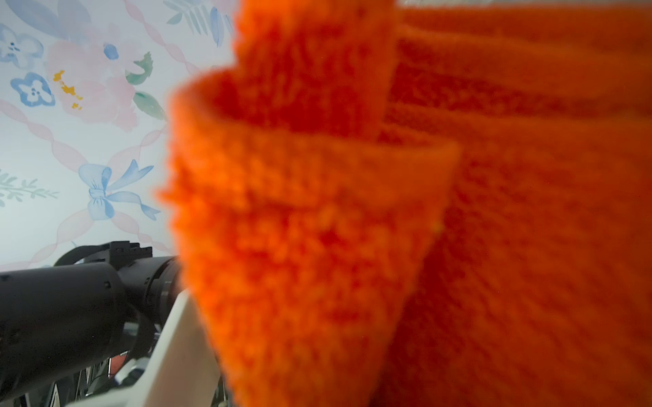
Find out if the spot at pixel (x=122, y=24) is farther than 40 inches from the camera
no
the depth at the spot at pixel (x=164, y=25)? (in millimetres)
around 593 millimetres
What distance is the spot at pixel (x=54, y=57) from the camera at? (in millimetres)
around 497 millimetres
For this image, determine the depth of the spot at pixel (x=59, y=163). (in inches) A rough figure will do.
around 21 inches
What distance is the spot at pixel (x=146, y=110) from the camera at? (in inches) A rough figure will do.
around 24 inches
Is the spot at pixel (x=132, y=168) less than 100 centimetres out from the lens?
yes
